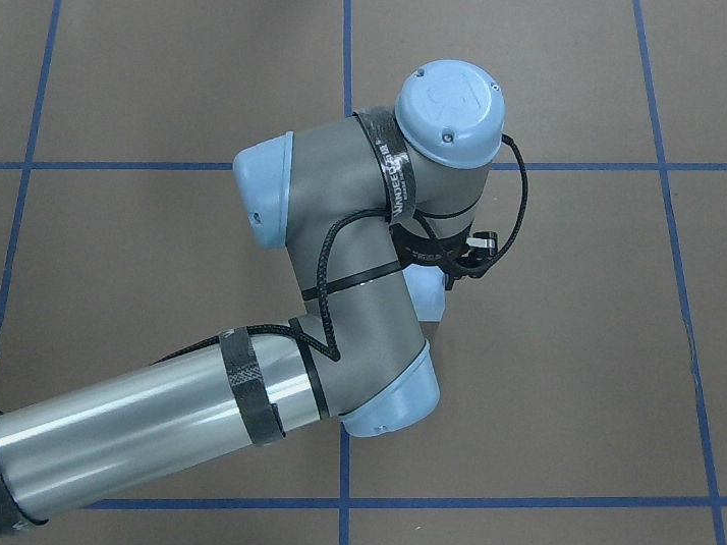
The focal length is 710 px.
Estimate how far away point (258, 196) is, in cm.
48.2
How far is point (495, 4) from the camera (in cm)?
98.9
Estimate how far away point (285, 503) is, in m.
0.758
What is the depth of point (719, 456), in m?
0.781
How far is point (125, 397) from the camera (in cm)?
46.6
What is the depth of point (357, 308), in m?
0.489
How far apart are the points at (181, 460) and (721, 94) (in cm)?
82.9
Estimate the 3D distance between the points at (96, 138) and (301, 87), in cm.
27.1
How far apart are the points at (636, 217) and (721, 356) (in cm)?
18.8
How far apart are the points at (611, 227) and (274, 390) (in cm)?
55.4
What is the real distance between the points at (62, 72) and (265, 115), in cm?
27.6
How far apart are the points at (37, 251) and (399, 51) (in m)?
0.529
